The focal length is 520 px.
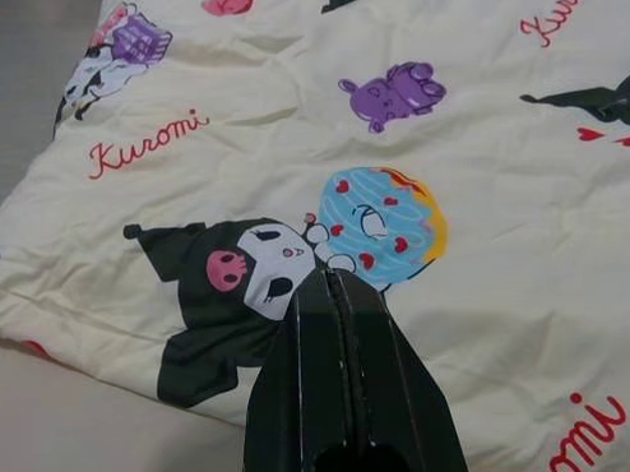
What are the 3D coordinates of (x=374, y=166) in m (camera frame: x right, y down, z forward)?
(0.058, -0.068, 0.523)

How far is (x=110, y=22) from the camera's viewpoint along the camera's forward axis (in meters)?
0.745

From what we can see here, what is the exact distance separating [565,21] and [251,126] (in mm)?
391

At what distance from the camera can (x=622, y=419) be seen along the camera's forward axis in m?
0.358

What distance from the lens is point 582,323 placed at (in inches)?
15.05

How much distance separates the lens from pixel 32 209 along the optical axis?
53.6 cm

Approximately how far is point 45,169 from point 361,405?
599 millimetres

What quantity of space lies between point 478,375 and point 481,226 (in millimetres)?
135

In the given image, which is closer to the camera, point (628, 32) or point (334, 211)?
point (334, 211)

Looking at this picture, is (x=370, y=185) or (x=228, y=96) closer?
(x=370, y=185)

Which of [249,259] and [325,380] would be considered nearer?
[325,380]

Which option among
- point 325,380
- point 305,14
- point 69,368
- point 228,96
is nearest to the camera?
point 325,380

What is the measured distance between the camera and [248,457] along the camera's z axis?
0.070 metres

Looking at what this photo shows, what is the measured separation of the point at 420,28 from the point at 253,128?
0.251 metres

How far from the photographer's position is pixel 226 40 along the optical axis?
0.659m

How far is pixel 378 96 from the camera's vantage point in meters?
0.586

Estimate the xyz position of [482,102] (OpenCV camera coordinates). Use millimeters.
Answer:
(178, -142, 568)

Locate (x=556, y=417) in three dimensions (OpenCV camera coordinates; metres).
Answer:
(0.161, 0.121, 0.367)

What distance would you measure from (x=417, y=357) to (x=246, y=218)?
16.38 inches

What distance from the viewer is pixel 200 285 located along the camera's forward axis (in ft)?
1.502

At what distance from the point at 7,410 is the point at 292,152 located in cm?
35.0

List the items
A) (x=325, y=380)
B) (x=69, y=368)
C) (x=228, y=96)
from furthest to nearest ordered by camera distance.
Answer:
(x=228, y=96) → (x=69, y=368) → (x=325, y=380)

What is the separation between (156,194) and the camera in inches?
20.67
